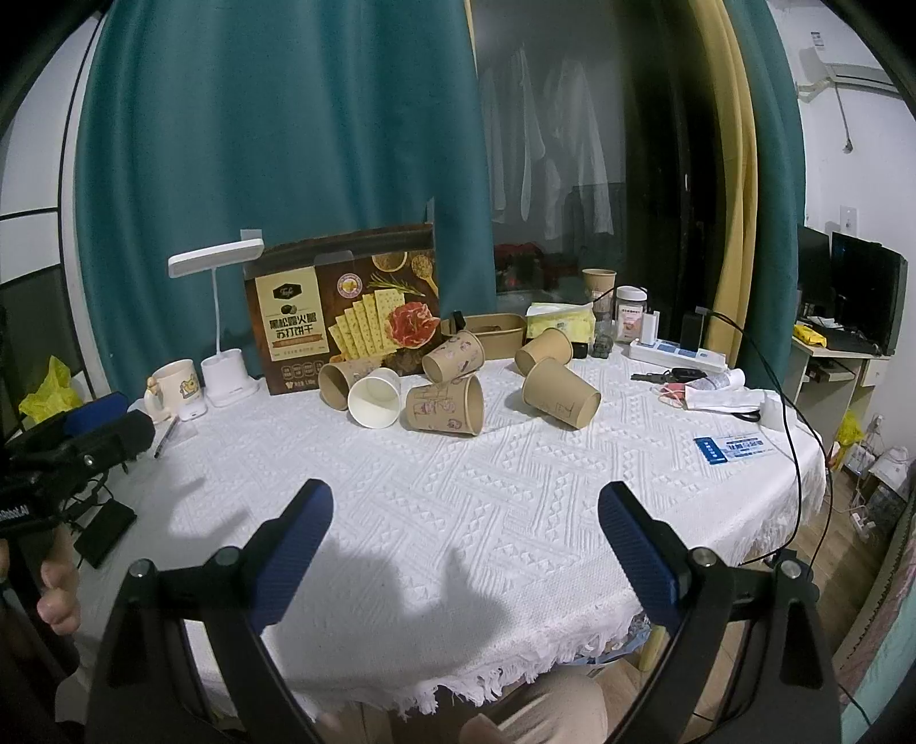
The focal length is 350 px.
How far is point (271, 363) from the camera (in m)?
0.55
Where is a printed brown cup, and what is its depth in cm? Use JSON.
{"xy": [445, 405], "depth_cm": 41.0}
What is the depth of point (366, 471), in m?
0.38
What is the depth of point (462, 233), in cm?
61.6
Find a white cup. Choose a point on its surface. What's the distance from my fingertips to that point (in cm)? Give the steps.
Where the fingertips would meet: at (465, 479), depth ≈ 12.9 cm
White cup: at (375, 396), depth ≈ 46.1 cm
Ahead = object depth - fingertip depth = 46.1 - 12.9 = 33.2 cm
Right of the fingertips ≈ -11.8 cm
Down from the fingertips ≈ -1.8 cm
Straight-line distance = √(ahead² + right² + down²) = √(33.2² + (-11.8)² + (-1.8)²) = 35.3 cm
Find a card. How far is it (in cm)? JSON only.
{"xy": [736, 450], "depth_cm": 33.7}
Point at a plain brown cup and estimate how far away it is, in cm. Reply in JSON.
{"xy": [561, 394], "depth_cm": 41.4}
